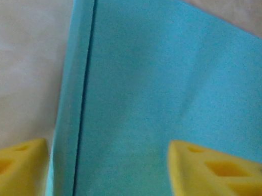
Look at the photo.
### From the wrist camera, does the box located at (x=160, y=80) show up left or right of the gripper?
Right

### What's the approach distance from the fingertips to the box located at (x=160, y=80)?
4.6 centimeters

